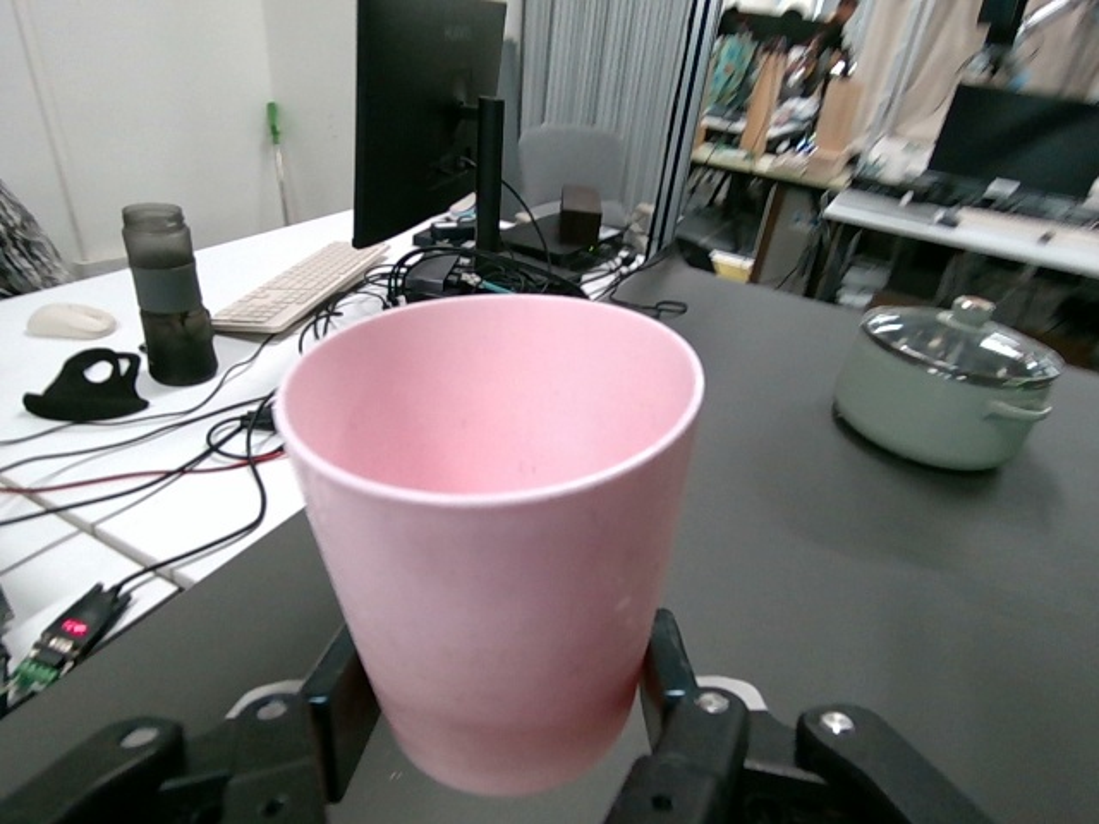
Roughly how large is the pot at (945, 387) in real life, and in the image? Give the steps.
Actual span: about 21.5 cm
Edges: (916, 460), (983, 300)
Span in the image = sqrt((983 - 916)^2 + (460 - 300)^2) = 173 px
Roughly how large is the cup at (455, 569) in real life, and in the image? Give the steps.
Actual span: about 9.5 cm
Edges: (416, 765), (510, 295)
Span in the image = sqrt((510 - 416)^2 + (765 - 295)^2) = 479 px
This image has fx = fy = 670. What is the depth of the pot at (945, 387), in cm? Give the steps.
Depth = focal length * actual span / span in the image = 670 * 21.5 / 173 = 83.3 cm
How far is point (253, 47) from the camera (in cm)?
231.0
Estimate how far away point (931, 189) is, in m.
2.36
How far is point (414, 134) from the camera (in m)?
0.93
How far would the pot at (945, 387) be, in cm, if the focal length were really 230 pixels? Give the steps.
Depth = focal length * actual span / span in the image = 230 * 21.5 / 173 = 28.6 cm
